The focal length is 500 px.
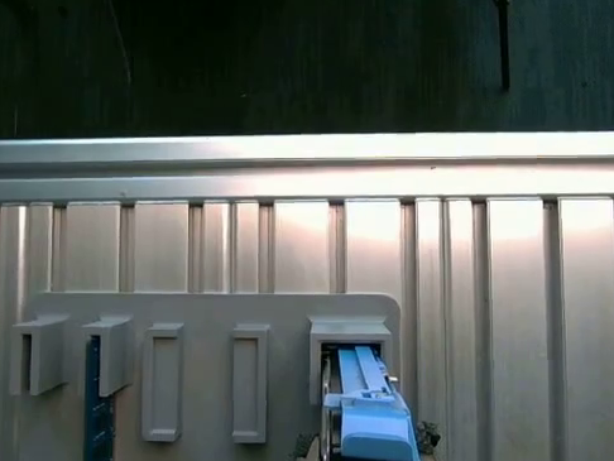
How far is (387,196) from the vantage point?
279 mm

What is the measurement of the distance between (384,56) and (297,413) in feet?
3.162

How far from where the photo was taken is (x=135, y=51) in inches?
43.74

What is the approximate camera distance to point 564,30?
3.513 ft

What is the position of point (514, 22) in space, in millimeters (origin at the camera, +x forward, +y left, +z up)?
(1075, -456, 457)

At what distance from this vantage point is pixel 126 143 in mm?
281

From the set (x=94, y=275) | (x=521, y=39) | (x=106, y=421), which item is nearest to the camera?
(x=106, y=421)

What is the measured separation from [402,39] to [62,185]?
95.6 cm

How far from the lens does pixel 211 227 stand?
279mm

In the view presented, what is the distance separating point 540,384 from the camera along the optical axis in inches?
10.78

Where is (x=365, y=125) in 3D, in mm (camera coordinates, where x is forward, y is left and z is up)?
(1078, -127, 227)

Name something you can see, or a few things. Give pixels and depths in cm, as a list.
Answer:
- blue caddy (368, 428): 12.3 cm

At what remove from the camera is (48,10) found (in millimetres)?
1124

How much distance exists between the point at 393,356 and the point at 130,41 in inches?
42.14

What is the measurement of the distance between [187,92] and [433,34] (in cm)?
55.5

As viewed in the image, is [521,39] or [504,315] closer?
[504,315]

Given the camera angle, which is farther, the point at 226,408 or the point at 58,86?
the point at 58,86

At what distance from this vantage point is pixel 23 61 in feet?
3.686
